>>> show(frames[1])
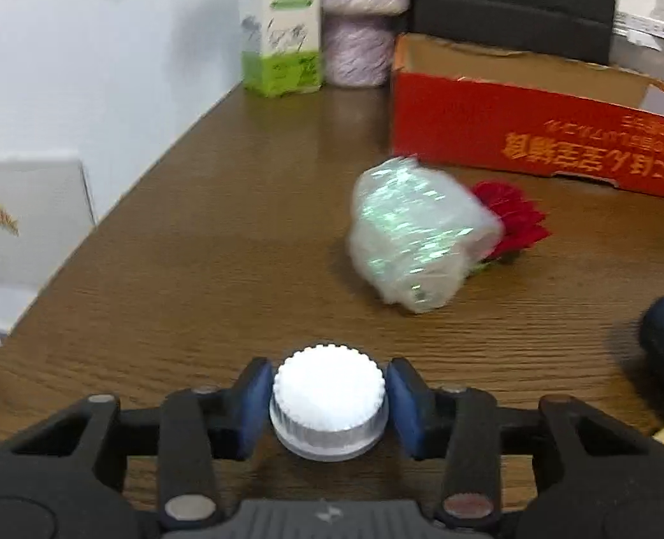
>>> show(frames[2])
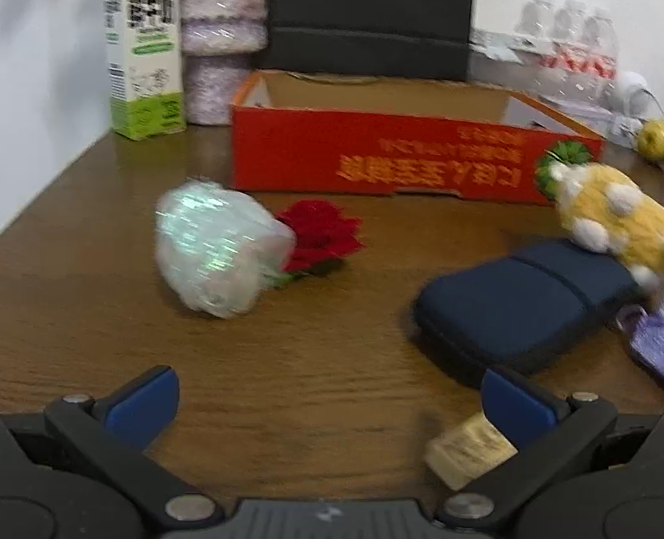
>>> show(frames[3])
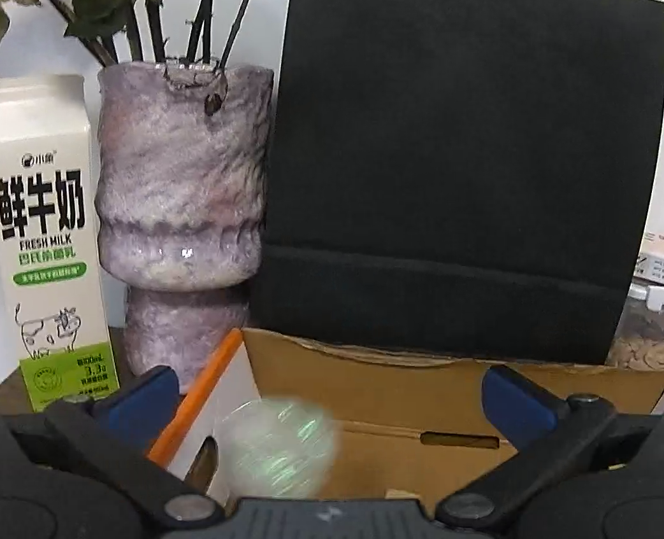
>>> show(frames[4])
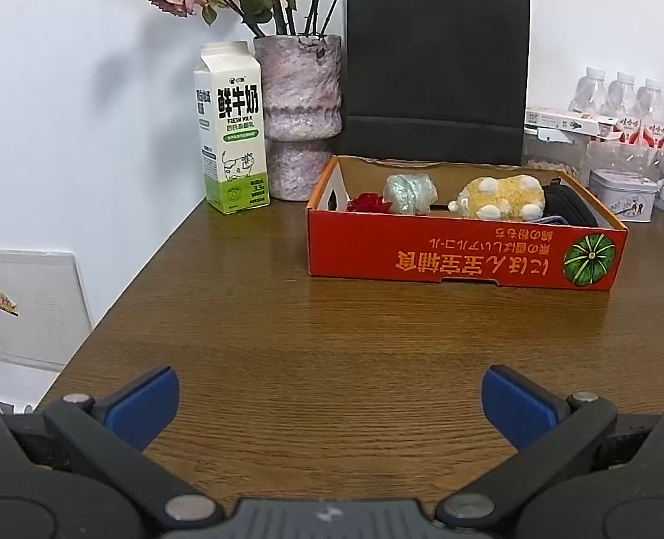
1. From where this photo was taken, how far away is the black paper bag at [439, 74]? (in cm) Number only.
60.0
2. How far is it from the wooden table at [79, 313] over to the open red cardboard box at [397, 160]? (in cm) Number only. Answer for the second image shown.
26.2
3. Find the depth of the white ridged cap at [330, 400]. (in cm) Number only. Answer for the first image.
13.6
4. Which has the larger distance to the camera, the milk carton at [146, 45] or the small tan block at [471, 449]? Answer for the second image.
milk carton
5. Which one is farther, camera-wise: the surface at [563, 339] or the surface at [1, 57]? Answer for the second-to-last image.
surface at [1, 57]
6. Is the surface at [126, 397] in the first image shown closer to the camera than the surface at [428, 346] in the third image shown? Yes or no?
Yes.
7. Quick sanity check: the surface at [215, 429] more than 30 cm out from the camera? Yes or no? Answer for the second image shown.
No.
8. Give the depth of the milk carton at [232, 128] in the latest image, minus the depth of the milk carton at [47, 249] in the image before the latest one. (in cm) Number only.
33.4
